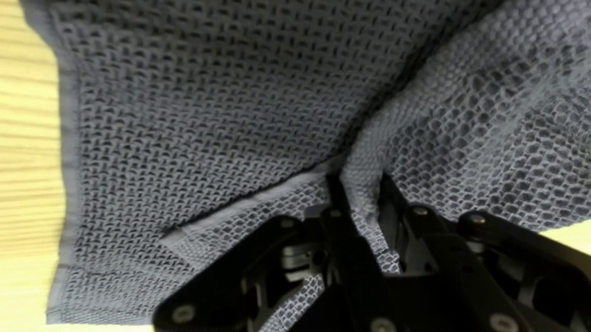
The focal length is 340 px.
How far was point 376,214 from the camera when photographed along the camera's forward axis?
167mm

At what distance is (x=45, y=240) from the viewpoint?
186 mm

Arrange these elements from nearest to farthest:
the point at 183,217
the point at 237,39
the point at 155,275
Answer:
the point at 237,39 → the point at 183,217 → the point at 155,275

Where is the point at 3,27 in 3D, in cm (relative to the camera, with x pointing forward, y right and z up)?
(11.1, -9.7, 4.4)

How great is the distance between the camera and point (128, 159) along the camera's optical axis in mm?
149

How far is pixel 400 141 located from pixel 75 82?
134 millimetres

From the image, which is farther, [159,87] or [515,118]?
[515,118]

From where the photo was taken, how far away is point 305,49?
0.124 meters

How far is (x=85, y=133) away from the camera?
14.0cm

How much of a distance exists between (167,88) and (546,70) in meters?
0.146

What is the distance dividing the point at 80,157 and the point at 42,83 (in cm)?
3.6

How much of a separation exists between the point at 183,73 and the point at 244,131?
3.6 cm

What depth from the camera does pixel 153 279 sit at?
0.695 ft

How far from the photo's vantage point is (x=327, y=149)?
15.9cm

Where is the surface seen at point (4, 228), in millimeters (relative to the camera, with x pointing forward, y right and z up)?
(176, -154, -34)

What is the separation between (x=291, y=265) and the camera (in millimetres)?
117

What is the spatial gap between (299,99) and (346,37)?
1.20 inches

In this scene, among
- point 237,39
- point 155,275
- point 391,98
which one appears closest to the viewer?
point 237,39

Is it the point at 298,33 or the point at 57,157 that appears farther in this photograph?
the point at 57,157

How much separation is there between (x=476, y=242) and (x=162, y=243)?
0.514 feet

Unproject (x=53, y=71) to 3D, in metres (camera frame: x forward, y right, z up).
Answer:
(0.123, -0.089, 0.033)

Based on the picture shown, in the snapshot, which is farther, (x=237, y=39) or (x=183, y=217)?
(x=183, y=217)

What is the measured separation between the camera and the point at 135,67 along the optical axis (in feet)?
0.388
